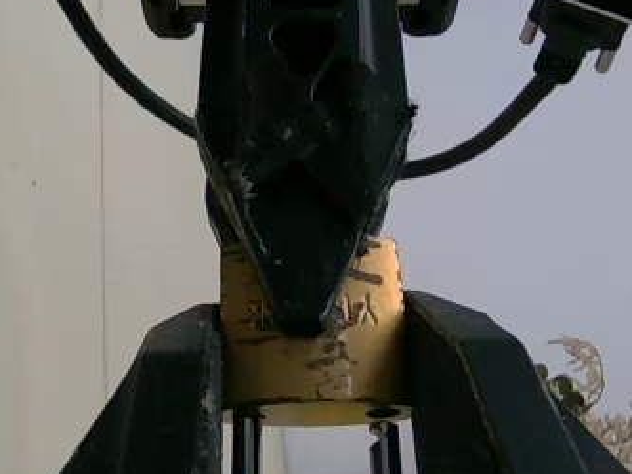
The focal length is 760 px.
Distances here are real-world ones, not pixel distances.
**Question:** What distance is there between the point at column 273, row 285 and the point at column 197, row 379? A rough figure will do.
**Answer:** 2 centimetres.

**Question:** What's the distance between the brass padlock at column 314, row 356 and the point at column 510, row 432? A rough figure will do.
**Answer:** 3 centimetres.

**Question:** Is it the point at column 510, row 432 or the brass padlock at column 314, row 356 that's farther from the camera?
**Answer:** The brass padlock at column 314, row 356.

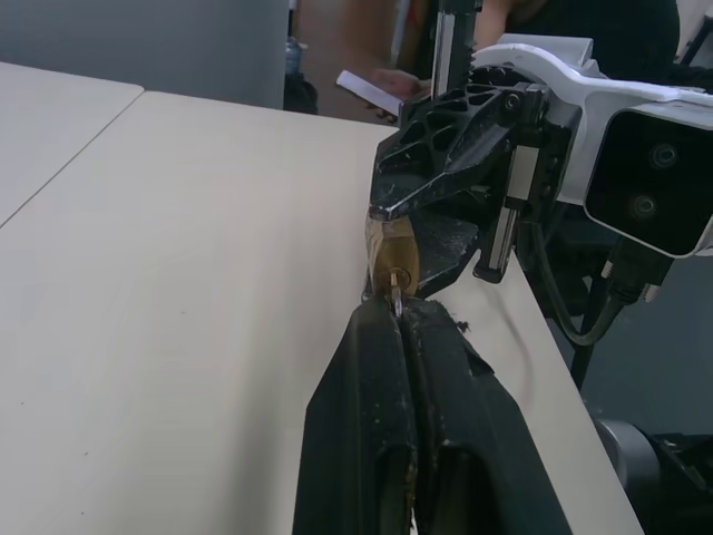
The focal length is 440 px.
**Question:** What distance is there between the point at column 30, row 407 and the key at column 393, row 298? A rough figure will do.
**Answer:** 21 centimetres.

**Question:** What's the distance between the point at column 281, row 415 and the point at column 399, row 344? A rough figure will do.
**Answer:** 18 centimetres.

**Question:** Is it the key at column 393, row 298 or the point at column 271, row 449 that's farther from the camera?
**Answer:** The point at column 271, row 449.

